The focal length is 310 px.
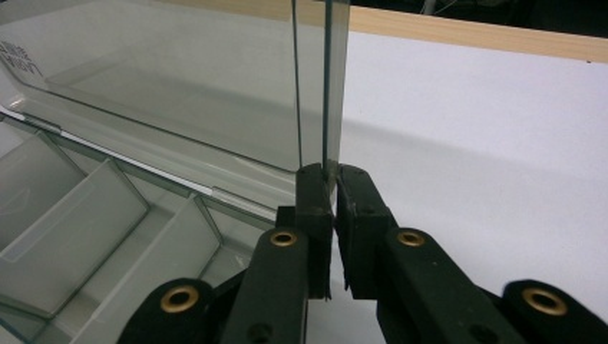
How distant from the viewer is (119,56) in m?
0.108

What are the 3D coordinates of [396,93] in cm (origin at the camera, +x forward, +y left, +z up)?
(21.7, -6.5, 5.4)

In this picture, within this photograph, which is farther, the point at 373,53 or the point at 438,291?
the point at 373,53

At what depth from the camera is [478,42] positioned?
0.969 ft

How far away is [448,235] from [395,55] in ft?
0.523

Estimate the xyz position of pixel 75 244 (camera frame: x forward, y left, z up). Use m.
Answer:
(0.133, 0.098, -0.031)

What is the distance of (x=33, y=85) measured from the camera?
0.165 meters

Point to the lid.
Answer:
(316, 86)

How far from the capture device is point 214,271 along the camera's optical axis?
0.468ft

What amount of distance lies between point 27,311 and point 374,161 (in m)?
0.172

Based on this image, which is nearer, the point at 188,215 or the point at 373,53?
the point at 188,215

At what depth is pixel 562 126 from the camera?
0.608 feet

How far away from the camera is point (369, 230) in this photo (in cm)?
7.1

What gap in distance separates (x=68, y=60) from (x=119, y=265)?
94 millimetres

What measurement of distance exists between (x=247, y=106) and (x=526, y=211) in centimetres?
14.5

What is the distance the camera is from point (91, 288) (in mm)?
142

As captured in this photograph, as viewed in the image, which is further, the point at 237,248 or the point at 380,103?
the point at 380,103

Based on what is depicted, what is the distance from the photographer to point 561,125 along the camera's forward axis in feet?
0.610
